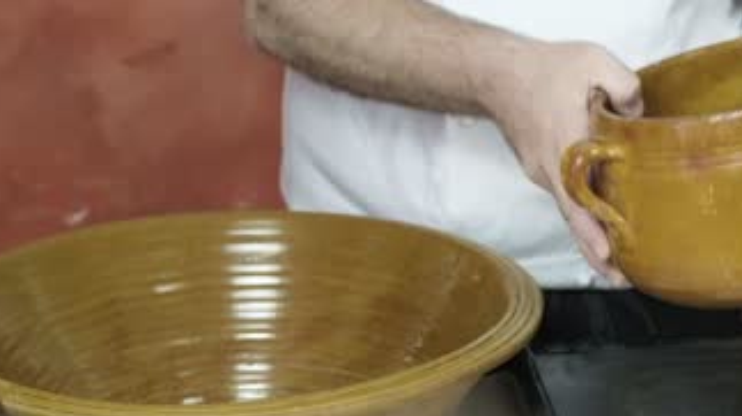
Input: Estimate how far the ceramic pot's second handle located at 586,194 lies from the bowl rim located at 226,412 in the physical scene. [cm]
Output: approx. 29.4 cm
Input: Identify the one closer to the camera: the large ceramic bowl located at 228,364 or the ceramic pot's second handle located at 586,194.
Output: the ceramic pot's second handle
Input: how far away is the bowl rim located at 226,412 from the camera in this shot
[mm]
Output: approx. 1709 mm
